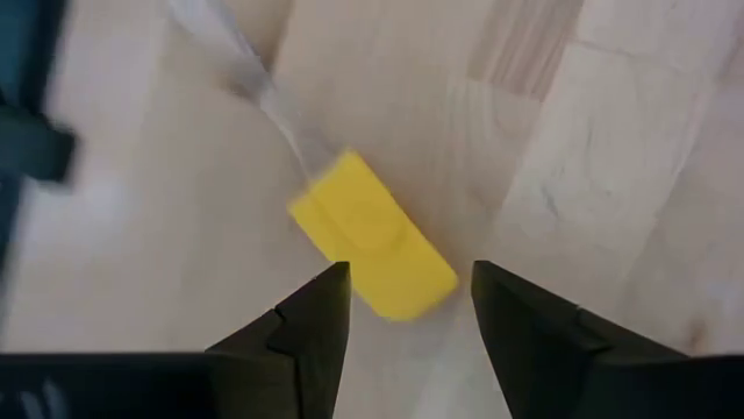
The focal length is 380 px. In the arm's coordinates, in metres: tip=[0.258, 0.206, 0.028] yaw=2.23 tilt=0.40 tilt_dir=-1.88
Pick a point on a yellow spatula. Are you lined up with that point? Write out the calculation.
Yellow spatula: at (372, 238)
Spot straight below the gripper: (418, 267)
Offset right in the picture: about -0.015 m
Offset up in the picture: about 0.009 m
Picture right, in the arm's axes = (cos(yaw), sin(yaw)) = (cos(2.23), sin(2.23)) = (-0.612, 0.790)
Picture up, in the arm's axes = (-sin(yaw), cos(yaw)) = (-0.790, -0.612)
Move = offset right * picture right + offset up * picture up = -0.015 * (-0.612, 0.790) + 0.009 * (-0.790, -0.612) = (0.002, -0.017) m
Target = tip + move = (0.258, 0.206) + (0.002, -0.017) = (0.260, 0.189) m
Length of the move = sqrt(0.002^2 + (-0.017)^2) = 0.017 m
Lined up (within 0.02 m)? 0.017 < 0.02, so yes
